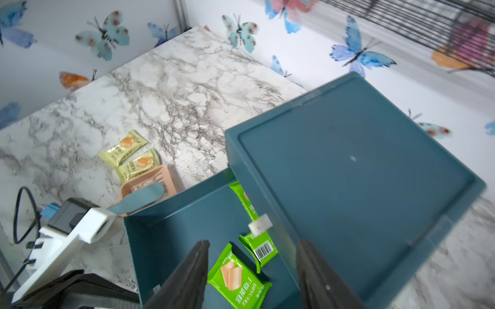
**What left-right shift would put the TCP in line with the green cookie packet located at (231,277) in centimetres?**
Left by 2.5 cm

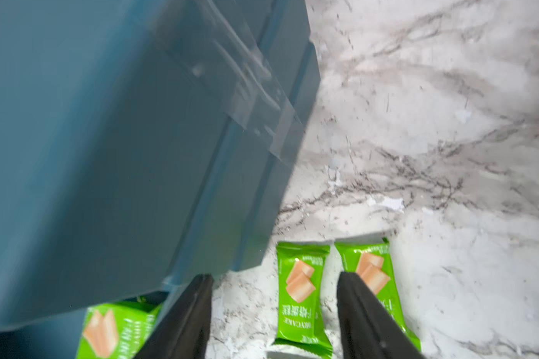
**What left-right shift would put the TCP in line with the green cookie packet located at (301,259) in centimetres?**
Right by 2.9 cm

